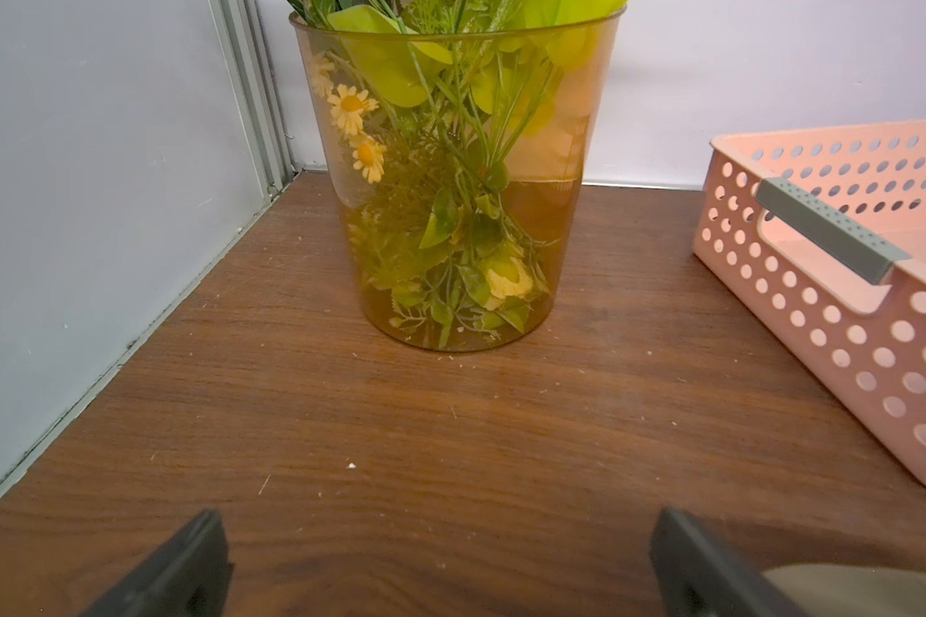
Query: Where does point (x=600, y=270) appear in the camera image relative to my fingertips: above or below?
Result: Point (x=600, y=270) appears above the fingertips in the camera image.
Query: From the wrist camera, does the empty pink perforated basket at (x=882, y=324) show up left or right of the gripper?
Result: Aligning the TCP with the empty pink perforated basket at (x=882, y=324) requires a shift to the right.
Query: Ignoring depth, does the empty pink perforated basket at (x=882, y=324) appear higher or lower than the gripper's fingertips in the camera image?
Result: The empty pink perforated basket at (x=882, y=324) is higher in the camera image.
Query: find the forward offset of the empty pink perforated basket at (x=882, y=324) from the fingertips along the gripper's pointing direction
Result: The axial distance from the jaws to the empty pink perforated basket at (x=882, y=324) is 11.0 cm.
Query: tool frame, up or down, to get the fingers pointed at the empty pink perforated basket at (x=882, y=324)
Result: For pointing at the empty pink perforated basket at (x=882, y=324), the required vertical shift in the gripper frame is down.
